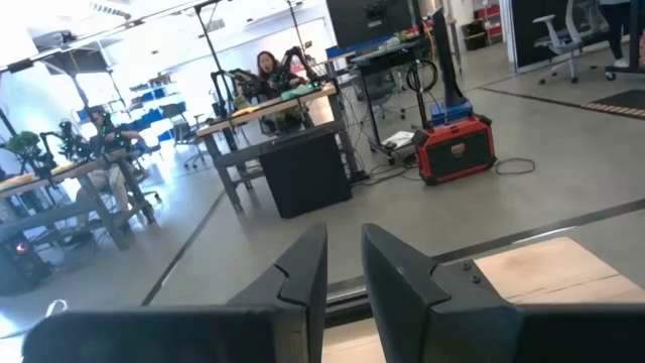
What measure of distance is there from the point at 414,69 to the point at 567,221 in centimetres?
178.3

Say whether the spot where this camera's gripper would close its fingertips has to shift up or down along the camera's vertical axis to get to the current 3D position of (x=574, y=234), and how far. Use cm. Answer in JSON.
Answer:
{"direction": "down", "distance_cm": 24.1}

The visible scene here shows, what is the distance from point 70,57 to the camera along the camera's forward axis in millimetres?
3806

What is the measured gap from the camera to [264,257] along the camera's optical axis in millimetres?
2179

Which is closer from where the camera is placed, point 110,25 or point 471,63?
point 110,25

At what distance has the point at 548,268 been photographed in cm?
31.3

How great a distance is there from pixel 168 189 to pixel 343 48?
306.7cm

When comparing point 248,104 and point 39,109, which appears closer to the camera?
point 248,104

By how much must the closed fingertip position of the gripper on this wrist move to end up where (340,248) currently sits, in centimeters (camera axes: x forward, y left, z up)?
(192.6, -11.0, -40.1)

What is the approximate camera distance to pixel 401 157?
9.705 feet

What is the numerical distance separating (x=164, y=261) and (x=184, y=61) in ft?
8.888

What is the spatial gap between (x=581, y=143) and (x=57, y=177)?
401.5 cm

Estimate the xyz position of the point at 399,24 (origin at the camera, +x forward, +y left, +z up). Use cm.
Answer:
(284.3, -69.1, 137.0)

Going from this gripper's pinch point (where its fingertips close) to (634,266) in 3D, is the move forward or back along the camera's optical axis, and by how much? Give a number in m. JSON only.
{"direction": "forward", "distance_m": 1.208}

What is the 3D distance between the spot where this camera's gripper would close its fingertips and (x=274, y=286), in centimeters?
5.0

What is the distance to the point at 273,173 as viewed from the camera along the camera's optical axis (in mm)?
2479

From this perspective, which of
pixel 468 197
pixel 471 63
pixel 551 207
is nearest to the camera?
pixel 551 207

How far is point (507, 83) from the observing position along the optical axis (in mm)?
4336

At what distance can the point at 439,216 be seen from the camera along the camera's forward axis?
203.4 cm

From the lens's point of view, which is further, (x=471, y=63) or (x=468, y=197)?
(x=471, y=63)

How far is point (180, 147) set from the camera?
4729mm

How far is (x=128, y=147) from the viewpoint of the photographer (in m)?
3.322

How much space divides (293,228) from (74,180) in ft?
6.768

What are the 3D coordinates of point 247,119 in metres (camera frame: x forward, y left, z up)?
(2.565, 0.577, 0.485)

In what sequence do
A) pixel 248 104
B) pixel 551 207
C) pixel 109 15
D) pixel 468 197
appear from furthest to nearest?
pixel 109 15 > pixel 248 104 > pixel 468 197 > pixel 551 207

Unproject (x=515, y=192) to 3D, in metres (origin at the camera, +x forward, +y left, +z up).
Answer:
(2.032, -1.222, -0.068)

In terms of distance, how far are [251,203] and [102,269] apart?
1364mm
